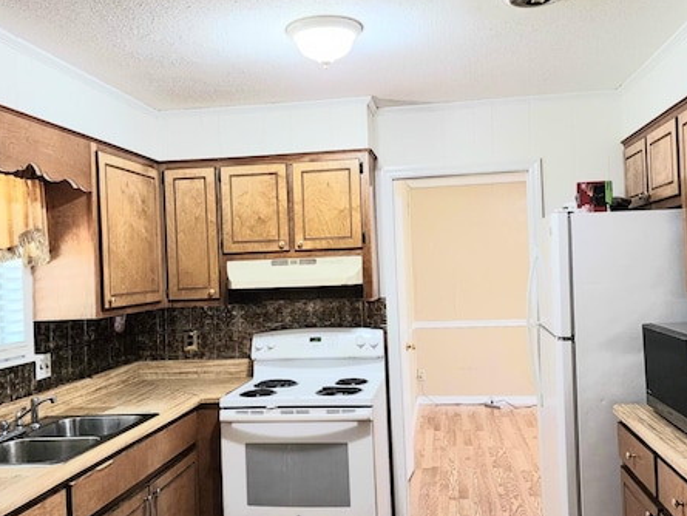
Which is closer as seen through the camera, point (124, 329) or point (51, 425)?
point (51, 425)

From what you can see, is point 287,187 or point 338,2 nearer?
point 338,2

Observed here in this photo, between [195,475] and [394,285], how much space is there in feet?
4.74

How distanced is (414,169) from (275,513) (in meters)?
1.93

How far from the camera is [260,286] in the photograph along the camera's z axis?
12.5 feet

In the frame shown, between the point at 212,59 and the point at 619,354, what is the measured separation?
206cm

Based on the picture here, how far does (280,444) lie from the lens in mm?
3338

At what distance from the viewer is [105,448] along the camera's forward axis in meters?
2.58

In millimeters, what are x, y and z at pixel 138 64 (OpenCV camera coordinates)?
(-858, -810, 2994)

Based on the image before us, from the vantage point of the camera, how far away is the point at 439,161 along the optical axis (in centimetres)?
399

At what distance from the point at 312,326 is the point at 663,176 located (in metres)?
1.96

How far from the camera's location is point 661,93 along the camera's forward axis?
124 inches

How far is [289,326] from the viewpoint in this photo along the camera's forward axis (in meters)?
4.10

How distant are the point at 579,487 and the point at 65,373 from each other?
236cm

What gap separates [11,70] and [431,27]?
1546 millimetres

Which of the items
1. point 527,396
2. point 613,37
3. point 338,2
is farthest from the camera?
point 527,396

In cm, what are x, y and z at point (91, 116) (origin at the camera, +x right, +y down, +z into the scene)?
(-112, -63, 319)

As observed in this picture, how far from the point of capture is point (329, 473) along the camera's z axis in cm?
332

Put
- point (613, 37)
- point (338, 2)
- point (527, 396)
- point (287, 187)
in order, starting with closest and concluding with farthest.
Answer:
point (338, 2) → point (613, 37) → point (287, 187) → point (527, 396)

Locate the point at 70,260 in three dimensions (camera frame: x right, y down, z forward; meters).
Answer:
(-1.21, 0.01, 3.19)

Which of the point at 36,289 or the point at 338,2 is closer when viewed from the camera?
the point at 338,2

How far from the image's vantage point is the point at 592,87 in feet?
12.2

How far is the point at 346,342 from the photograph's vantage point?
13.0ft
